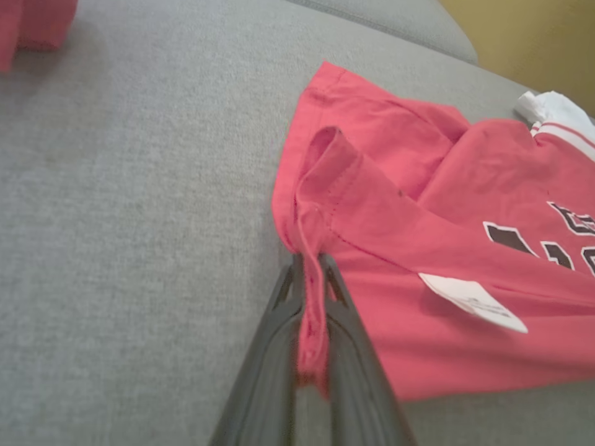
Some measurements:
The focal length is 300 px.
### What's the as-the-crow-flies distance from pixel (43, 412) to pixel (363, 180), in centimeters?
14 cm.

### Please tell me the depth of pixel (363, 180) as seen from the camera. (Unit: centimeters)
13 cm.

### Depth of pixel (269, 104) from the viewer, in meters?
0.20 m.

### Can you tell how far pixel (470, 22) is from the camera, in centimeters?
73 cm.

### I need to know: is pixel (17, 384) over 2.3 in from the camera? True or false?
True.

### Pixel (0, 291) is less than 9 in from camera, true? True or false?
True.

